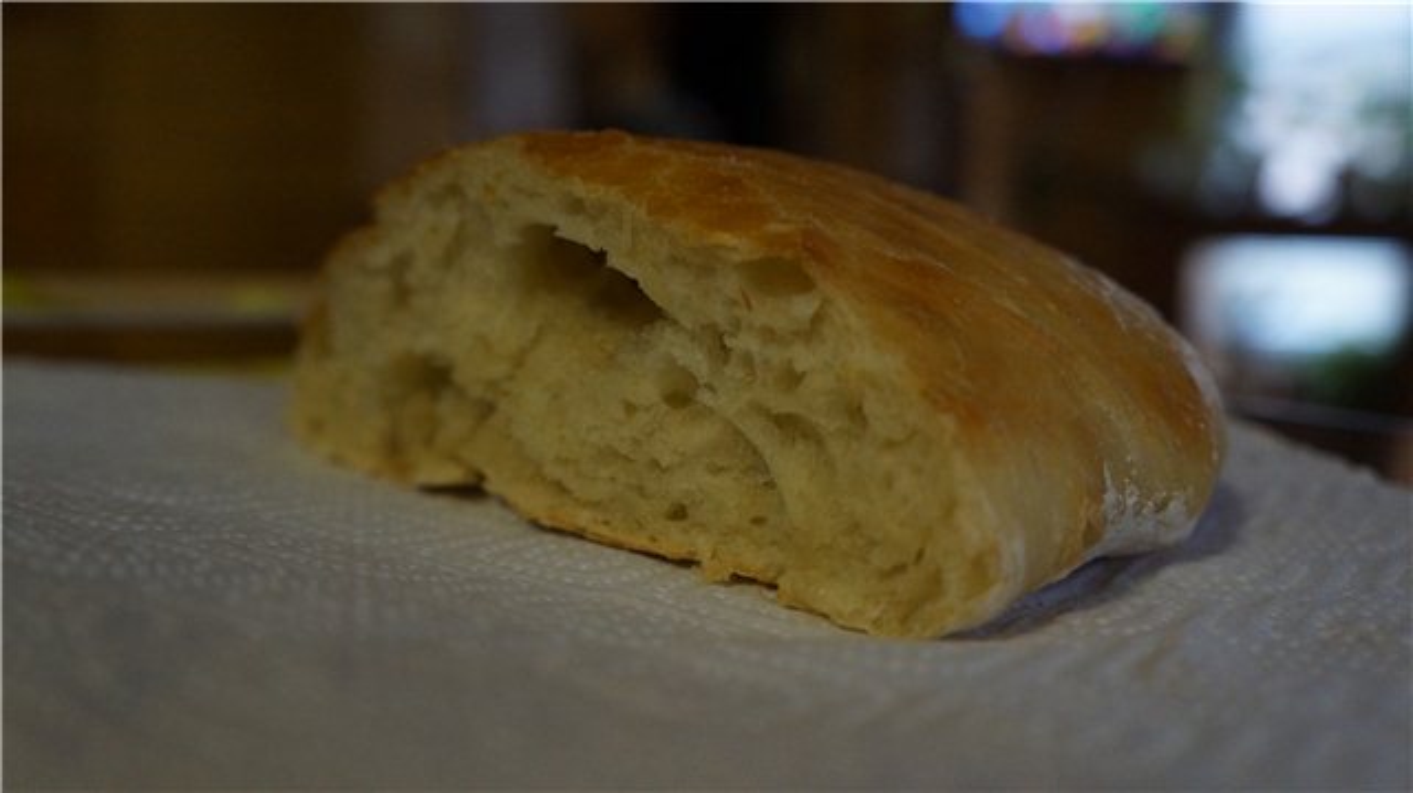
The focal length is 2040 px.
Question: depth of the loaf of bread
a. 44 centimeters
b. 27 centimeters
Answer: b

